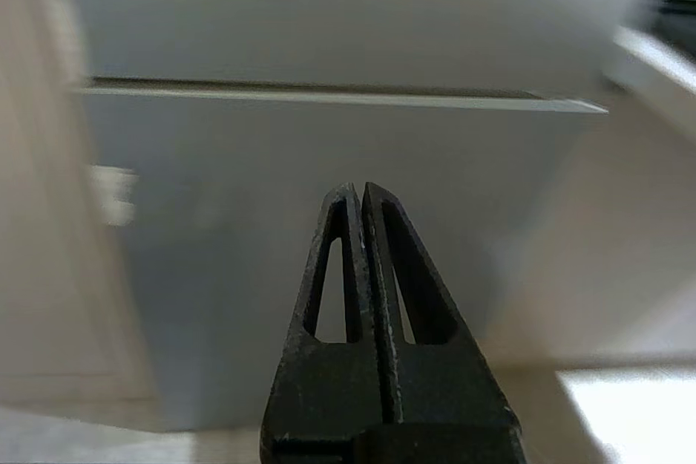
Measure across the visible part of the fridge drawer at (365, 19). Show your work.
Actual span ≈ 61.2 cm
Edge pixels: (81, 19), (619, 19)
Span in pixels = 619 - 81 = 538 px
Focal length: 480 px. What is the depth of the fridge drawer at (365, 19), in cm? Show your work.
Depth = focal length × actual span / span in pixels = 480 × 61.2 / 538 = 54.6 cm
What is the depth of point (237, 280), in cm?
73.8
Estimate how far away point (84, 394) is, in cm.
99.1
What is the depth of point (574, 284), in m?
1.034
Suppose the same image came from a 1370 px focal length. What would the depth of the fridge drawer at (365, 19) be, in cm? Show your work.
Depth = focal length × actual span / span in pixels = 1370 × 61.2 / 538 = 155.8 cm
